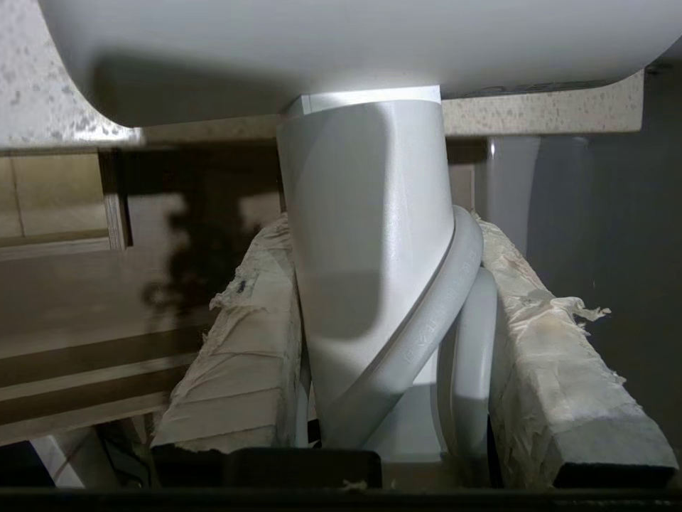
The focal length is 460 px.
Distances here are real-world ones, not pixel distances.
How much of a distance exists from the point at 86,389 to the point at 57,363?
0.078 metres

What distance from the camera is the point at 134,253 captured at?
2.316ft

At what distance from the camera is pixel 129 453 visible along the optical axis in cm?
82.5

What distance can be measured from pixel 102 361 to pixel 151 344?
71mm

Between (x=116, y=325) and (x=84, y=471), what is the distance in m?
0.253

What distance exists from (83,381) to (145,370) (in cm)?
7.9

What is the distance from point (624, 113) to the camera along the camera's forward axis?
0.997 ft

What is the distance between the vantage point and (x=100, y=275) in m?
0.689

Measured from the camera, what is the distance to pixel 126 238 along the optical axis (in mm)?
666

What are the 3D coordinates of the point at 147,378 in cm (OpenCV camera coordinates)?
(-27.4, 17.4, 64.8)

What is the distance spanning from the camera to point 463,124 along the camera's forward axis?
0.845 ft

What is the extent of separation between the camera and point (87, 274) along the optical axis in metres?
0.682

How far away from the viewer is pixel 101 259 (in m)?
0.689

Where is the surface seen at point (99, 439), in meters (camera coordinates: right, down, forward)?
(-0.413, 0.313, 0.782)

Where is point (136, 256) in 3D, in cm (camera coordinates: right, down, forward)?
(-31.4, 0.1, 70.8)

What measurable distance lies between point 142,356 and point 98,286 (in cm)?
12.6

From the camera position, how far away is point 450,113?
0.254 m
